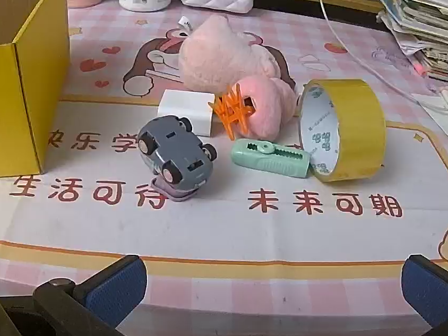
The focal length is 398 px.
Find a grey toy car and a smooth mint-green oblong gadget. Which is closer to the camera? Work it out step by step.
Grey toy car: pixel (176, 154), depth ≈ 28.0 cm
Smooth mint-green oblong gadget: pixel (271, 157), depth ≈ 33.6 cm
Compare the depths: 28.0 < 33.6
Closer to the camera: grey toy car
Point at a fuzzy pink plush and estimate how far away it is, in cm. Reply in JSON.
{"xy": [233, 72], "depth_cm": 38.5}
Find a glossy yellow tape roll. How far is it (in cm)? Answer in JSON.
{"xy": [342, 137], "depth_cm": 29.9}
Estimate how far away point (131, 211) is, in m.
0.282
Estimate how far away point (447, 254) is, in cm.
30.2
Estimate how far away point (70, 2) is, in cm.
56.9
